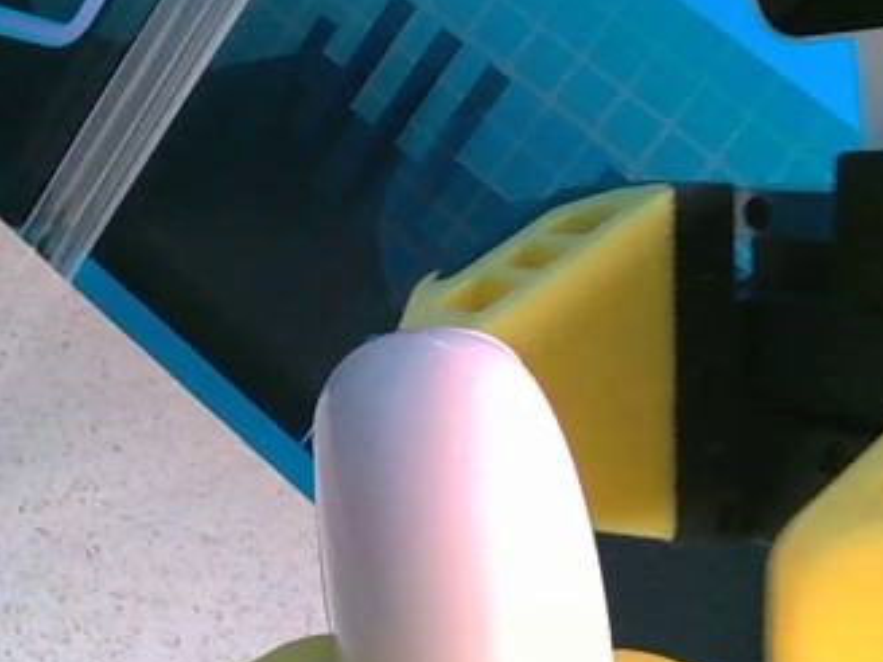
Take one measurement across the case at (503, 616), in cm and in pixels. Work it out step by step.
True span ≈ 1.9 cm
Opposite edges: (338, 644), (604, 600)
Span in the image = √((604 − 338)² + (644 − 600)²) = 270 px
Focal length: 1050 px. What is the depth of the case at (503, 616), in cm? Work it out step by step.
Distance from the camera = focal length × true span ÷ span in the image = 1050 × 1.9 ÷ 270 = 7.4 cm
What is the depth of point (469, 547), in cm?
7.3
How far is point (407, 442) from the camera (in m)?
0.077
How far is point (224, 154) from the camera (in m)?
0.779
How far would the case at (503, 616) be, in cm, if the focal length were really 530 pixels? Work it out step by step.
Distance from the camera = focal length × true span ÷ span in the image = 530 × 1.9 ÷ 270 = 3.7 cm
